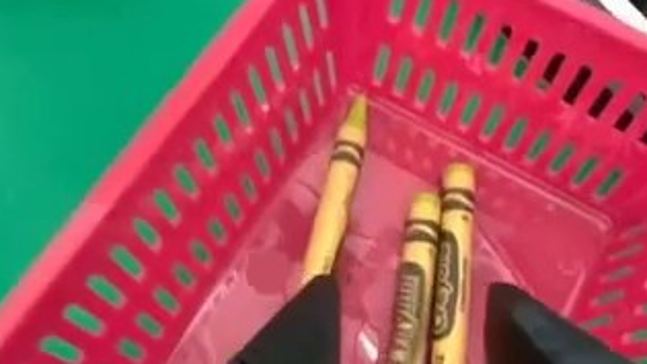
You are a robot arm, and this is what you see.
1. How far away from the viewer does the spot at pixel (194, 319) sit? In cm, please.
About 17.1 cm from the camera.
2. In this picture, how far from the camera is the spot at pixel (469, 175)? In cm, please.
17.6 cm.
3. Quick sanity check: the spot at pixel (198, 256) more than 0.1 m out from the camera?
Yes.
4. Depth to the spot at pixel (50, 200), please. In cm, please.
It's roughly 19.1 cm from the lens.
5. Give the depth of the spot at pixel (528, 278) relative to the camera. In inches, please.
Depth: 6.9 in.
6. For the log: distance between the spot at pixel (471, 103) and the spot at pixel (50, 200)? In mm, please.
Estimated: 122 mm.
